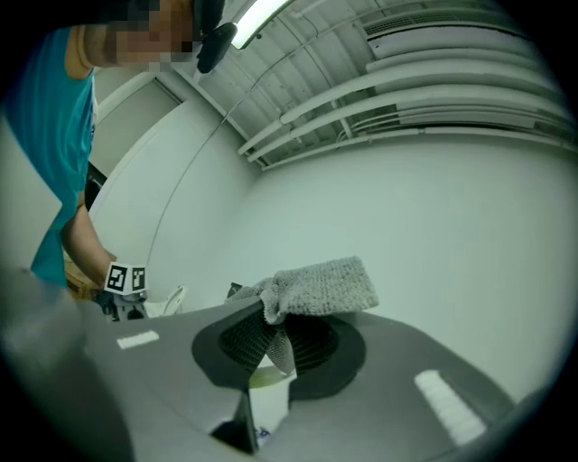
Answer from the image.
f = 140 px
In camera coordinates, the point at column 255, row 189 has a depth of 6 feet.
In camera coordinates, the point at column 196, row 198 has a depth of 5 feet.
The camera is separated from the point at column 297, row 212 by 3 feet.
The point at column 261, row 200 has a depth from the camera of 5 feet.
Measured from the camera, the point at column 372, row 112 is 3 feet away.
For the point at column 308, row 169 versus the point at column 309, row 250, closer to the camera is the point at column 309, row 250.
